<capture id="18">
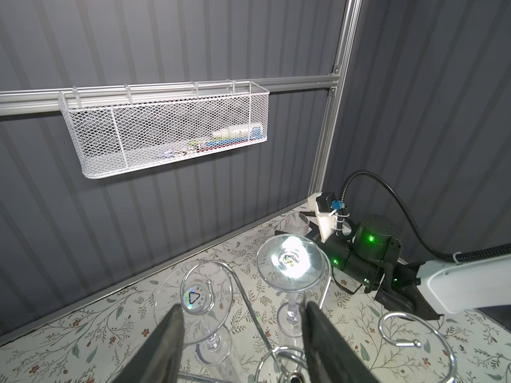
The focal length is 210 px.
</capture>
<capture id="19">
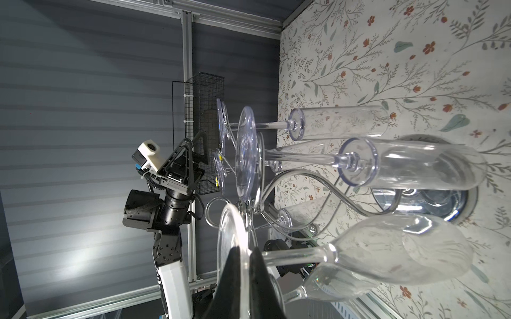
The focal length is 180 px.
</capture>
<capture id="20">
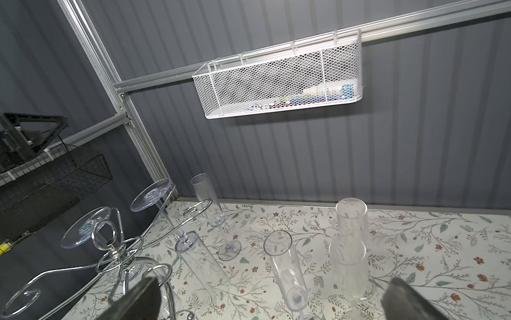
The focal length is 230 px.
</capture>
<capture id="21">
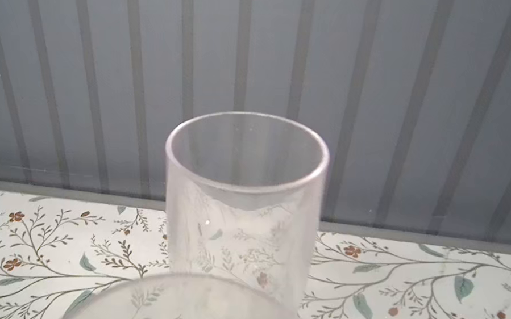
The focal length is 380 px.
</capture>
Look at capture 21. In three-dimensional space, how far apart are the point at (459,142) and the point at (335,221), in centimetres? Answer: Just about 14.7 cm.
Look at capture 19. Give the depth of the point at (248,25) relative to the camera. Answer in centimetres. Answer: That's 72.2 cm.
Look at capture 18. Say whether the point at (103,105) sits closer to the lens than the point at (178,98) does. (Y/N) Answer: Y
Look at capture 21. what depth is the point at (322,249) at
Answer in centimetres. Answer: I'd estimate 41.0 cm.
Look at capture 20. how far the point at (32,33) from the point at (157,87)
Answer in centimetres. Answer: 32.5 cm or so.
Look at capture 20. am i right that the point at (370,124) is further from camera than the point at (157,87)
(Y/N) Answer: N
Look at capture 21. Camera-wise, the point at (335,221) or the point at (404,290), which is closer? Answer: The point at (404,290) sits closer.
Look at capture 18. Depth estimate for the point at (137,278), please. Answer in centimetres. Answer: Approximately 59.5 cm.
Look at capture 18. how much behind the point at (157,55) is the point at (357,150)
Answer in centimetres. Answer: The point at (357,150) is farther by 36.3 cm.
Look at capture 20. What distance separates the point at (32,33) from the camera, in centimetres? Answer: About 68.4 cm from the camera.
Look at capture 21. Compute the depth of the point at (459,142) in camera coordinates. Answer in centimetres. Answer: Close to 42.9 cm.
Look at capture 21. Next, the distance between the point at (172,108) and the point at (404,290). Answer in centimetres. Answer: My estimate is 28.4 cm.
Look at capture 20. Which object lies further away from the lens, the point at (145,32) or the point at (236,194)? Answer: The more distant is the point at (236,194).
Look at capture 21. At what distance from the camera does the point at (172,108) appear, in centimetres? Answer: That's 42.3 cm.
